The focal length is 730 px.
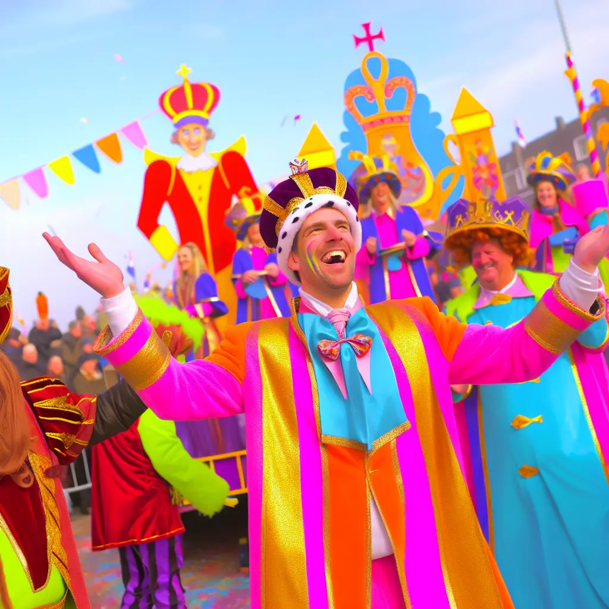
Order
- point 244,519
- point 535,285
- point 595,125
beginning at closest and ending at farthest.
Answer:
point 535,285
point 244,519
point 595,125

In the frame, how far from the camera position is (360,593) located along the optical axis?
1792mm

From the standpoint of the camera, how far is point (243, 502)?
5262 mm

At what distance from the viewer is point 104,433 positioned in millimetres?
2332

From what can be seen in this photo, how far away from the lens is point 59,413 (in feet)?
6.97

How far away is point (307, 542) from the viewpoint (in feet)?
6.00

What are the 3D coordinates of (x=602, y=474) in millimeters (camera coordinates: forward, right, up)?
(3117, 1279, -728)

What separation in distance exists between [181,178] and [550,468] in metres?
4.53

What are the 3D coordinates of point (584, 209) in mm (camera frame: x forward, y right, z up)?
(5184, 2000, 681)

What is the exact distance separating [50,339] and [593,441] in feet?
16.4

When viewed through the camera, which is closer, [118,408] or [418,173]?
[118,408]

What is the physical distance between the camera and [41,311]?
22.3ft

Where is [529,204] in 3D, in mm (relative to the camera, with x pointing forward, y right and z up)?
(9844, 3049, 1357)

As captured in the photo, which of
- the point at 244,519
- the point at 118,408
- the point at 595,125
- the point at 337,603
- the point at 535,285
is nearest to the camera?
the point at 337,603

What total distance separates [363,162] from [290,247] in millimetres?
3625

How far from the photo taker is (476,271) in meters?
3.50

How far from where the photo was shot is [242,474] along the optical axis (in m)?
4.55

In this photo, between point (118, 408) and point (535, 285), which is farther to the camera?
point (535, 285)

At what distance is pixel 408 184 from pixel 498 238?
3.82 meters

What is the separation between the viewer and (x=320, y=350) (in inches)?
76.6

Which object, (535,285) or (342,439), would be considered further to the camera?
(535,285)

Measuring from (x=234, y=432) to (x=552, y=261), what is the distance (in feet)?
8.30

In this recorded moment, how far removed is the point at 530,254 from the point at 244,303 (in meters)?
2.64
